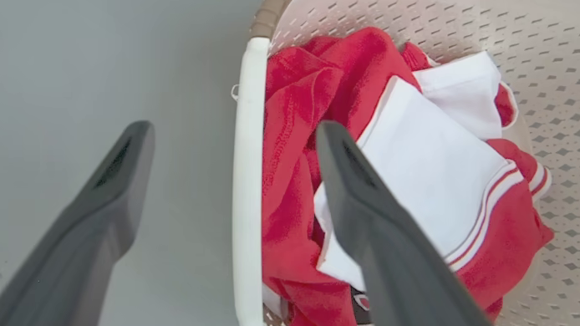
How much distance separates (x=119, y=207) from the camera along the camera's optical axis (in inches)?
2.95

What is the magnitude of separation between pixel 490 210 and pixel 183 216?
195 millimetres

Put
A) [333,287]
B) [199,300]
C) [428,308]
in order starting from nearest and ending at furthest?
1. [428,308]
2. [333,287]
3. [199,300]

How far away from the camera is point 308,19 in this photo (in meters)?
0.23

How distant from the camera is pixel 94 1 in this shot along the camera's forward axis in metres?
0.27

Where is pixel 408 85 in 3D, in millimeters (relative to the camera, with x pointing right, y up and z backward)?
(64, 43, -234)

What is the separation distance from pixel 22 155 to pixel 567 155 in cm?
37.3

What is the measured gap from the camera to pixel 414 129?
0.25 m

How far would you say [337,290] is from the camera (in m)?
0.22

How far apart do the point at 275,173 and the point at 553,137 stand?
22.4 centimetres

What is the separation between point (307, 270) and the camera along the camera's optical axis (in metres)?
0.21

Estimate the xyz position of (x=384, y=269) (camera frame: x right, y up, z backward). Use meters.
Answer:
(0.015, -0.018, -0.074)

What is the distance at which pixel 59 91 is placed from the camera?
258 millimetres

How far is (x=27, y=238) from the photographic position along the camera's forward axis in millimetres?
251

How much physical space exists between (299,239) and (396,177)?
7.1 cm

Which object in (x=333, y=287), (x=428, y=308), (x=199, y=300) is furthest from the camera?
(x=199, y=300)

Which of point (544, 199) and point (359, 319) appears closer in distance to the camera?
point (359, 319)

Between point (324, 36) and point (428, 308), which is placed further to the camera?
point (324, 36)

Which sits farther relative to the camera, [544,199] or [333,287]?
[544,199]

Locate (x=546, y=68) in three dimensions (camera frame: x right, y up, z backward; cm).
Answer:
(17.3, 6.5, -29.8)

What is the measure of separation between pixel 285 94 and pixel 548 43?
7.35 inches

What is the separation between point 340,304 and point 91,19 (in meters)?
0.24

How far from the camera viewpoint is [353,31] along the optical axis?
25.6 cm
